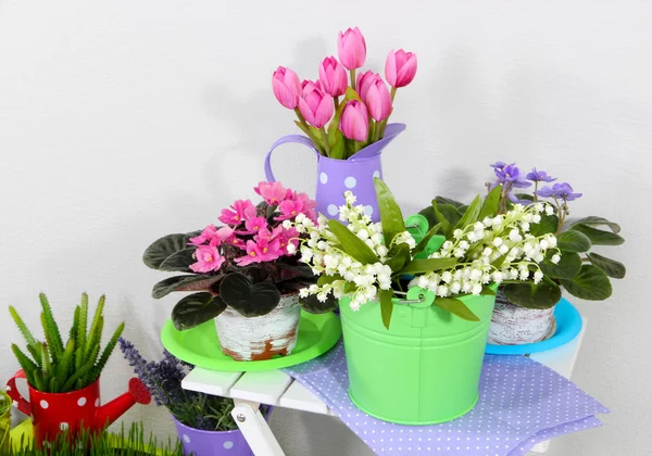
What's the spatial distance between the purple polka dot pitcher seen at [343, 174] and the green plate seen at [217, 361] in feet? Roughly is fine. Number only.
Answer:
1
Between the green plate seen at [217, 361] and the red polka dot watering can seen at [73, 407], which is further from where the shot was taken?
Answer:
red polka dot watering can
